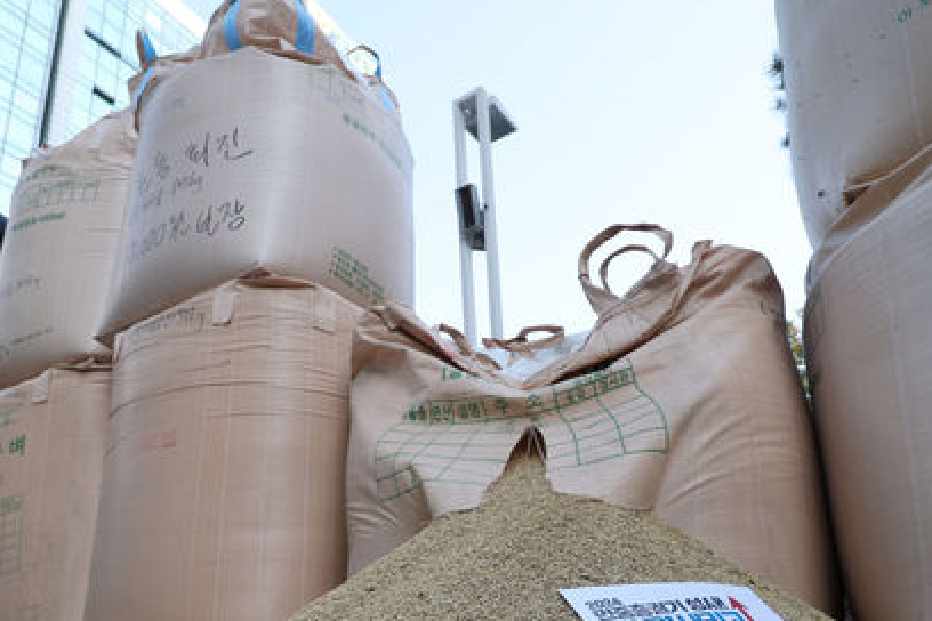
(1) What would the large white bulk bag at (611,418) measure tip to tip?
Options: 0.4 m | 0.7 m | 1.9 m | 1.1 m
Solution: 1.1 m
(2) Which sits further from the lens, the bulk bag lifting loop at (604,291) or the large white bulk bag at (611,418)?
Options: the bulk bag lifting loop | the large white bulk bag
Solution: the bulk bag lifting loop
